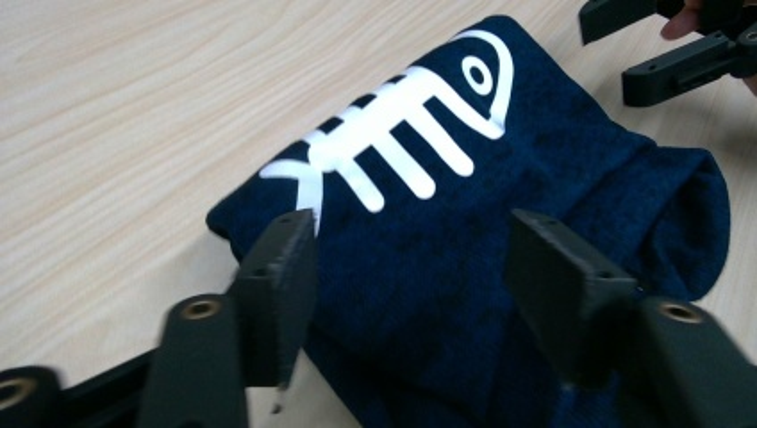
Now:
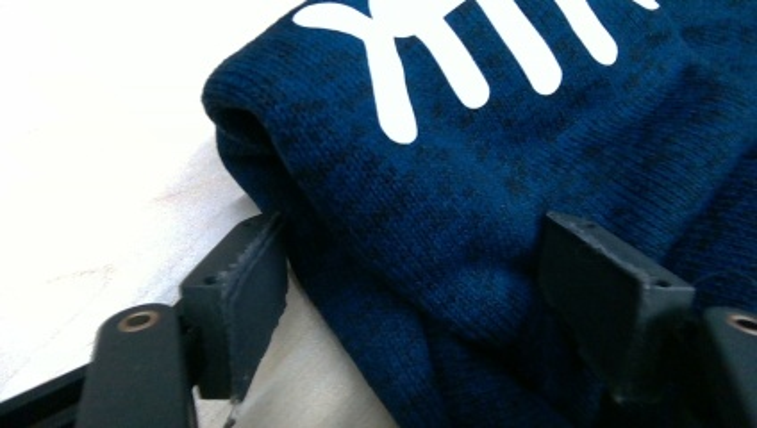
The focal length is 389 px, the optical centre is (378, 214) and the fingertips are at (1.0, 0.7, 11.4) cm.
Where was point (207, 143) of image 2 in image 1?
[196, 241]
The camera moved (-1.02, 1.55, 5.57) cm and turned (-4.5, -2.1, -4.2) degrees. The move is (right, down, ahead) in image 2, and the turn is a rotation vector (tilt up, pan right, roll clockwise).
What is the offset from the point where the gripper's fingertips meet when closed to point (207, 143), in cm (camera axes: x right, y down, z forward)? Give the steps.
In image 1: (196, 241)
Lens distortion: small
Without the rotation = (196, 241) rotated by (4.5, 2.1, 4.2) degrees = (213, 198)
Disparity in y = 198 - 143 = 55 px
Pixels from centre = 198 - 214 = -16 px
Depth = (focal length * move down - pixels from centre * move ahead) / disparity = (389 * 1.55 - (-16) * 5.57) / 55 = (602.95 - (-89.12)) / 55 = 692.07 / 55 = 12.6 cm
Right of the camera = (x - centre x) * depth / focal length = (207 - 378) * 12.6 / 389 = -5.5 cm
Down from the camera = (y - centre y) * depth / focal length = (143 - 214) * 12.6 / 389 = -2.3 cm
Offset = (right, down, depth) - fingertips = (-5.5, -2.3, 12.6) - (1.0, 0.7, 11.4) = (-6.5, -3.0, 1.2) cm
Would the fingertips close on that exact spot? no
